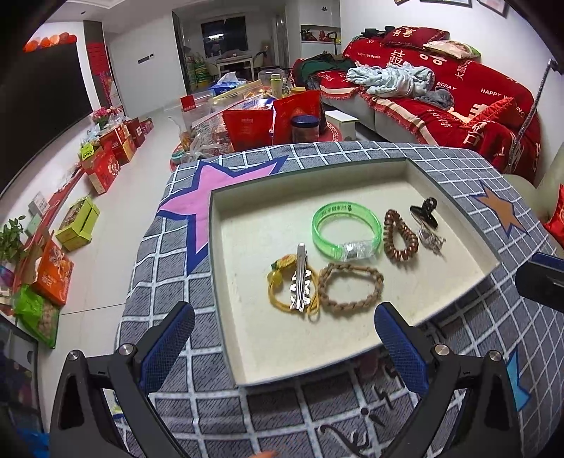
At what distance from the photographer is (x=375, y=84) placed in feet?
3.752

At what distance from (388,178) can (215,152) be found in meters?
0.607

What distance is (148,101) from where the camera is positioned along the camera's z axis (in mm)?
3038

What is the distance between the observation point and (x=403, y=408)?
114 mm

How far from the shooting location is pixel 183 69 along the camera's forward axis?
3.050 m

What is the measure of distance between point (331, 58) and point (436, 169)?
2824 mm

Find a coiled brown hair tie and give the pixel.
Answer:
[400,235]

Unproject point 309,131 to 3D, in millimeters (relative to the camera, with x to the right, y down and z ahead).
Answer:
(79, -351, 632)

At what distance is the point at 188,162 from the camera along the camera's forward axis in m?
0.368

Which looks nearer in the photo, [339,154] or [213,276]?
[213,276]

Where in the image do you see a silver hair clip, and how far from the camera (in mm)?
[300, 278], 189 mm

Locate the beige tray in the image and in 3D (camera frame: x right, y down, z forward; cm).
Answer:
(247, 338), at (-3.1, 8.1, 16.6)

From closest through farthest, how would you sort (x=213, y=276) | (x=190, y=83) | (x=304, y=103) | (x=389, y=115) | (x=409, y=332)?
1. (x=409, y=332)
2. (x=213, y=276)
3. (x=304, y=103)
4. (x=389, y=115)
5. (x=190, y=83)

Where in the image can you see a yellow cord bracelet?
[279, 292]

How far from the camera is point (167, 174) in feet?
4.847

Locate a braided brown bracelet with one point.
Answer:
(351, 288)

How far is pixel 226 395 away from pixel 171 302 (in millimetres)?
106

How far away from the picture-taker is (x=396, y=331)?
8.1 centimetres

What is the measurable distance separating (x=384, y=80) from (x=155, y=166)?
194.3 centimetres

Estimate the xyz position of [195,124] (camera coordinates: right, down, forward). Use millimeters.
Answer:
(-264, -349, 542)

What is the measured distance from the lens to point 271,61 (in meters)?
4.103

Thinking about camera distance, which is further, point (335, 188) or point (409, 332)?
point (335, 188)

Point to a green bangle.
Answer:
(347, 231)
